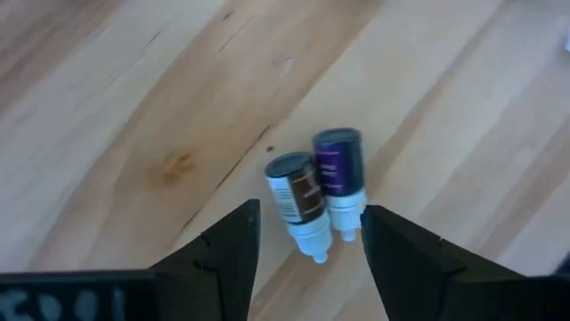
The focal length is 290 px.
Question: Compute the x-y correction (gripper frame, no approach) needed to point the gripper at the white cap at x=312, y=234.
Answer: 0.0 inches left; 0.5 inches down.

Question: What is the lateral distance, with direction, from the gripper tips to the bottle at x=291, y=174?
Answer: 0.3 inches left.

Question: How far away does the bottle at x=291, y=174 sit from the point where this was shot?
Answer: 4.3 inches.

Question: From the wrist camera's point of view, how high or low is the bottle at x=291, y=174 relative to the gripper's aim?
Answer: 0.6 inches up.

